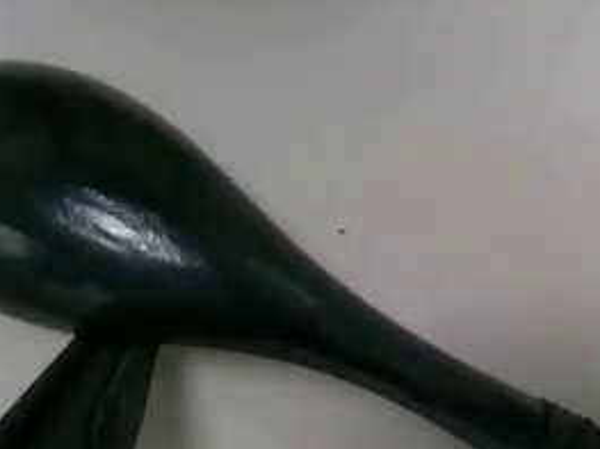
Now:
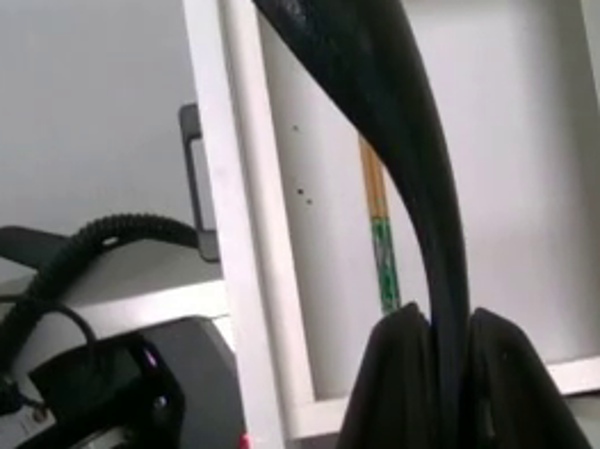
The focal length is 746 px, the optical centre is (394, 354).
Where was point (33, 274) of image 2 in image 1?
out of view
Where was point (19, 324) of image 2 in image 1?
out of view
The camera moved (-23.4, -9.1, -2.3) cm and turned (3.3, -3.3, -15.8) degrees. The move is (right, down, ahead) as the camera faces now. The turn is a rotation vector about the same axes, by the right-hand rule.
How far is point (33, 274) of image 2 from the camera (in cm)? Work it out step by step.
Match in image 1: out of view, so can't triangulate
Estimated depth ≈ 66.3 cm
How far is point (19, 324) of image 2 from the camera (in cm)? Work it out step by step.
Match in image 1: out of view, so can't triangulate
Estimated depth ≈ 63.3 cm
